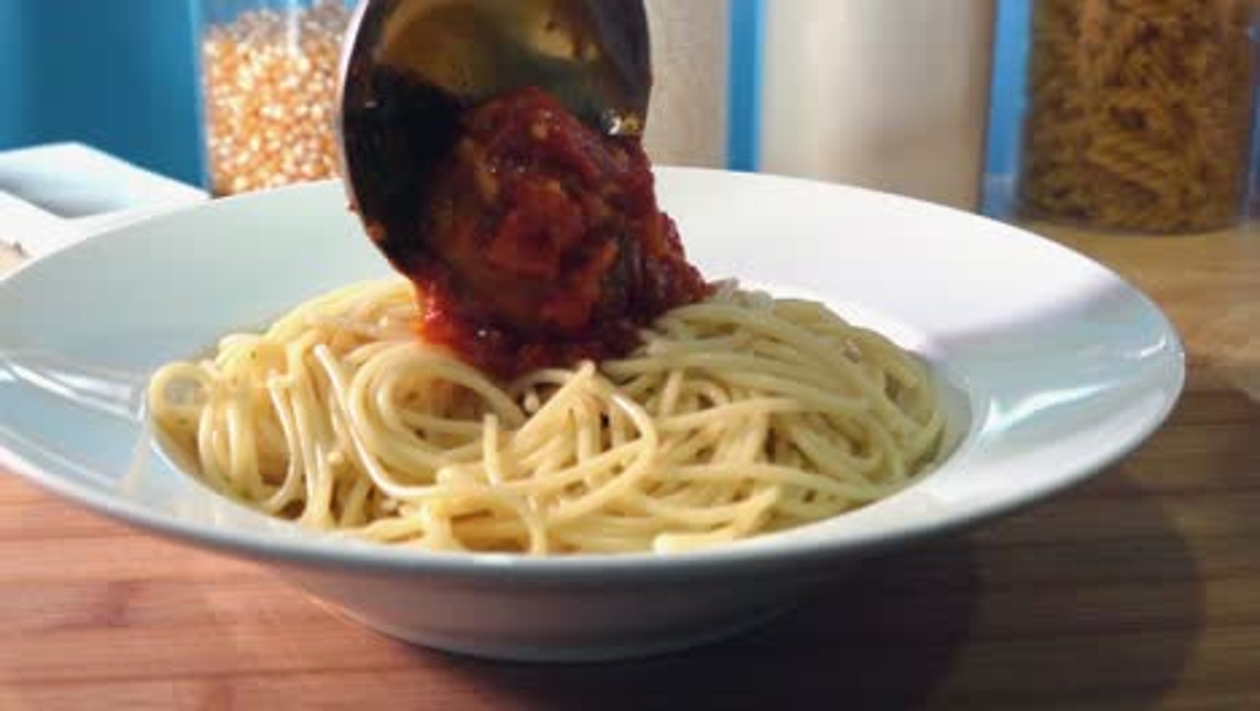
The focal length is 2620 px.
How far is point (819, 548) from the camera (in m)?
0.49
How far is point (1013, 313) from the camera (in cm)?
64.7
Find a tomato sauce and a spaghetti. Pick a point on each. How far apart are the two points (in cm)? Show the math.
Tomato sauce: pixel (542, 241), depth ~ 60.2 cm
Spaghetti: pixel (553, 432), depth ~ 60.6 cm
Offset across the image ~ 4.4 cm
Depth offset = 60.6 - 60.2 = 0.4 cm
Straight-line distance = sqrt(offset across the image**2 + depth offset**2) = sqrt(4.4**2 + 0.4**2) = 4.4 cm
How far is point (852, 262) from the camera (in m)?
0.71
